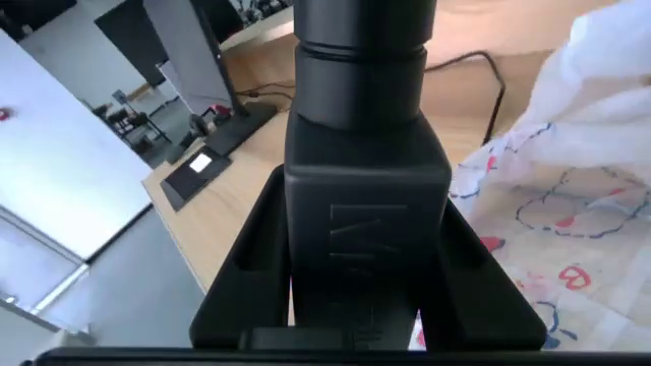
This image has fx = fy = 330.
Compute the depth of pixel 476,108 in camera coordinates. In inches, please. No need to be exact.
18 inches

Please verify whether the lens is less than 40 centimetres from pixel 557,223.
Yes

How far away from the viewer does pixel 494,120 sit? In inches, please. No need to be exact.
17 inches

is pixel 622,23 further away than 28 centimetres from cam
No

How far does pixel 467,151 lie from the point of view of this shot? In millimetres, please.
402 millimetres

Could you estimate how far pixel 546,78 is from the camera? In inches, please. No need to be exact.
9 inches

